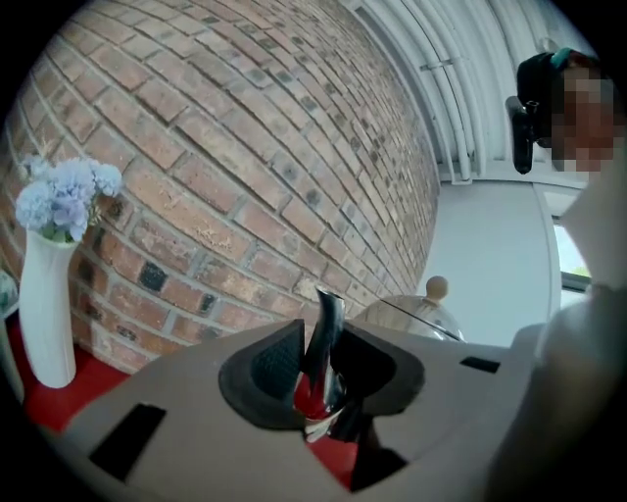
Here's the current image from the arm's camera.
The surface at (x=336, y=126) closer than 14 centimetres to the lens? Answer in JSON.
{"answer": false}
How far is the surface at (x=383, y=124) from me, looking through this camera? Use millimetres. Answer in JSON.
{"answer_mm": 453}
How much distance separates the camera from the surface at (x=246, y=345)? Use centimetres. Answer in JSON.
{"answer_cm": 6.6}
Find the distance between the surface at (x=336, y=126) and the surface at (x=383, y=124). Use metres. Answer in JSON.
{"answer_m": 0.308}
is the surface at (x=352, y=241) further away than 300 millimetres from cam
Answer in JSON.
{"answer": true}
